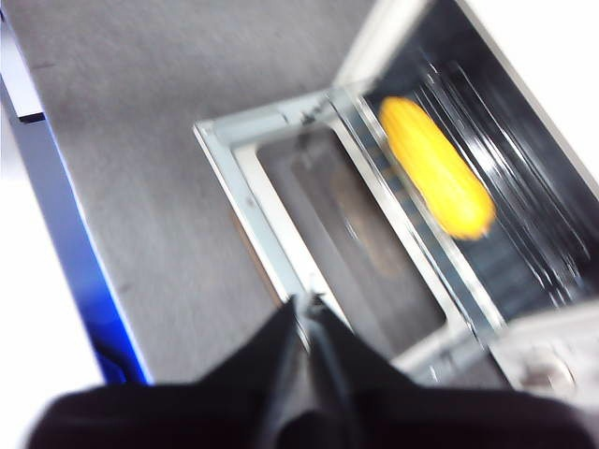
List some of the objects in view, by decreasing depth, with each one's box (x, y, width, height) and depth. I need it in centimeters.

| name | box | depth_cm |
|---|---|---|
| silver toaster oven | [195, 1, 404, 400] | 42.8 |
| yellow corn cob | [379, 97, 116, 142] | 33.0 |

